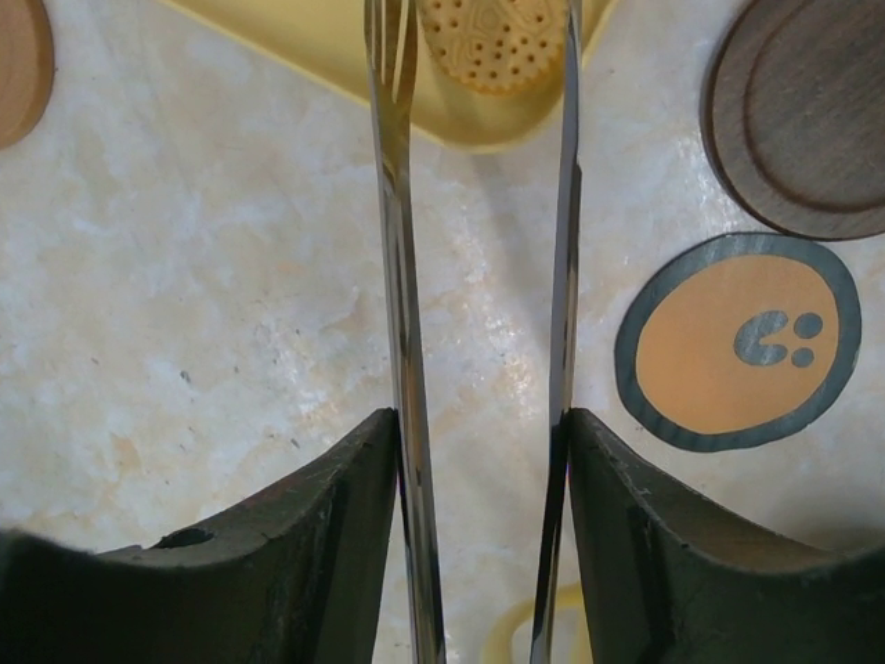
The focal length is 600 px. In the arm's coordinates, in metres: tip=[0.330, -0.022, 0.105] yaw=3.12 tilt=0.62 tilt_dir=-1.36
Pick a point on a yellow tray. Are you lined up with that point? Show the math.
Yellow tray: at (306, 31)
Where the gripper would land if it went straight down: (524, 329)
Offset right in the image: about -0.077 m
Offset up in the image: about 0.106 m
Image right, in the arm's axes = (cos(yaw), sin(yaw)) = (cos(3.12), sin(3.12)) = (-1.000, 0.022)
Image up, in the arm's axes = (-sin(yaw), cos(yaw)) = (-0.022, -1.000)
Move = offset right * image right + offset up * image up = -0.077 * (-1.000, 0.022) + 0.106 * (-0.022, -1.000) = (0.075, -0.108) m
New position = tip + move = (0.330, -0.022) + (0.075, -0.108) = (0.405, -0.130) m
Distance to move = sqrt(0.075^2 + (-0.108)^2) = 0.131 m
Lined up (within 0.02 m)? 0.131 >= 0.02, so no
